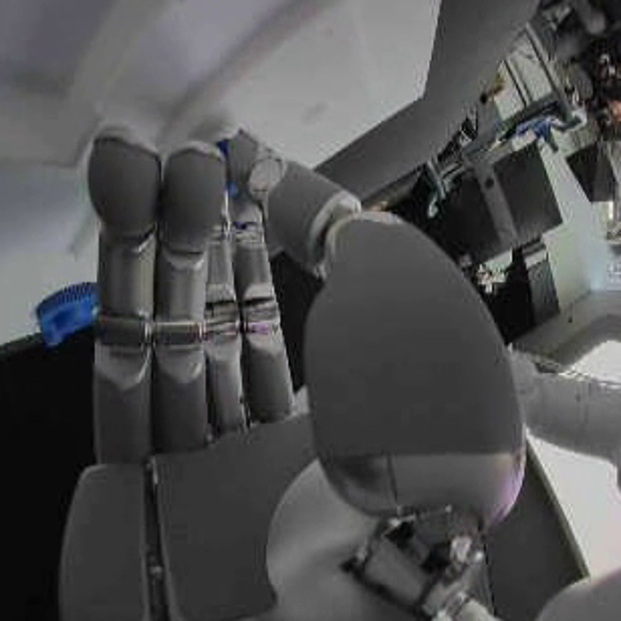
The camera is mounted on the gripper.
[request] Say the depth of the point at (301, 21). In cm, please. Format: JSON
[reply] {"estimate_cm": 7}
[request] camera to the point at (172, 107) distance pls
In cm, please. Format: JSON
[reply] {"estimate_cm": 8}
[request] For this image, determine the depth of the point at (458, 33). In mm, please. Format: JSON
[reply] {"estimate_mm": 123}
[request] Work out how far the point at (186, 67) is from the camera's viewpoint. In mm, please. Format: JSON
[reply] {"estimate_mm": 66}
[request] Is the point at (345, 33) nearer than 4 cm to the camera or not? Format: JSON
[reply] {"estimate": false}
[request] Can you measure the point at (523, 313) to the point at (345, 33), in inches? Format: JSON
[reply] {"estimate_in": 130}
